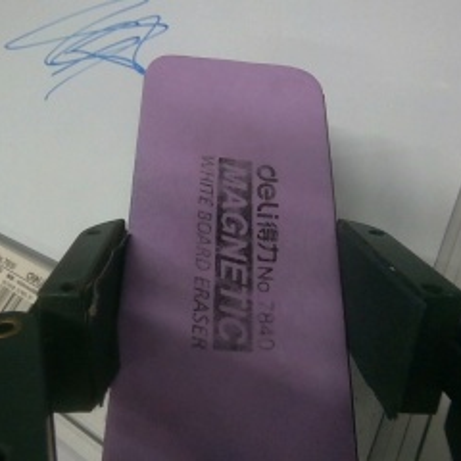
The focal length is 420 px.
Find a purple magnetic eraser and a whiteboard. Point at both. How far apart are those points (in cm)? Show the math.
Purple magnetic eraser: pixel (231, 385), depth ≈ 8.2 cm
Whiteboard: pixel (0, 129), depth ≈ 24.0 cm
Offset across the image ≈ 14.6 cm
Depth offset = 24.0 - 8.2 = 15.8 cm
Total distance = sqrt(offset across the image^2 + depth offset^2) = sqrt(14.6^2 + 15.8^2) = 21.5 cm
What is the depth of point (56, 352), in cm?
7.1
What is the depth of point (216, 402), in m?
0.081
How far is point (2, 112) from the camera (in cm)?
24.6
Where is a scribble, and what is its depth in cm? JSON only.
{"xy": [98, 35], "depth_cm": 24.5}
